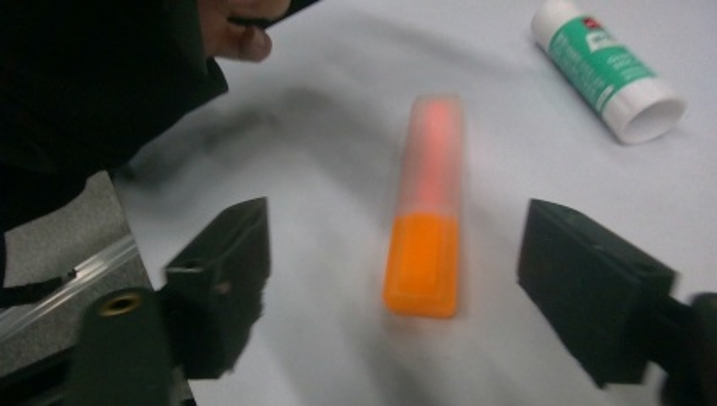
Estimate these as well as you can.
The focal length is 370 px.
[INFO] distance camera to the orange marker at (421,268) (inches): 5
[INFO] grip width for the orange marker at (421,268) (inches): 1
